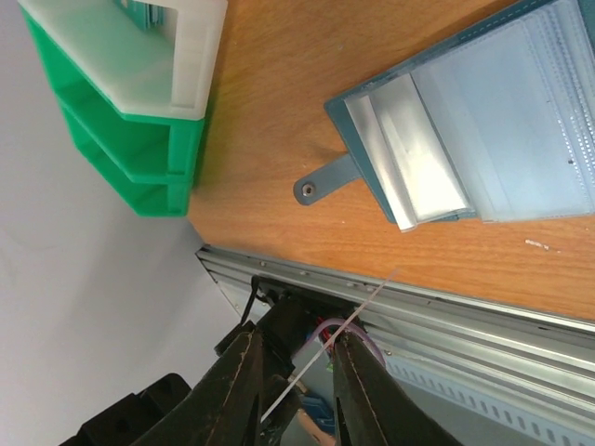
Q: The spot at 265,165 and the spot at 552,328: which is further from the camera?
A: For the spot at 265,165 versus the spot at 552,328, the deeper object is the spot at 265,165.
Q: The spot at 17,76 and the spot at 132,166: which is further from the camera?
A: For the spot at 17,76 versus the spot at 132,166, the deeper object is the spot at 17,76.
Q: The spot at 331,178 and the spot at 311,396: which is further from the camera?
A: For the spot at 331,178 versus the spot at 311,396, the deeper object is the spot at 311,396.
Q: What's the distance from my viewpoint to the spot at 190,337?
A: The range from the camera to the spot at 190,337 is 29 inches.
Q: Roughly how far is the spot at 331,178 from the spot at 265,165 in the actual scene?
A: The actual distance between the spot at 331,178 and the spot at 265,165 is close to 4 inches.
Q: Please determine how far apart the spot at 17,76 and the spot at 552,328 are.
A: The 3D distance between the spot at 17,76 and the spot at 552,328 comes to 28 inches.
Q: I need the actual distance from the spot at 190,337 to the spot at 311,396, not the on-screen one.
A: Going straight from the spot at 190,337 to the spot at 311,396 covers 11 inches.
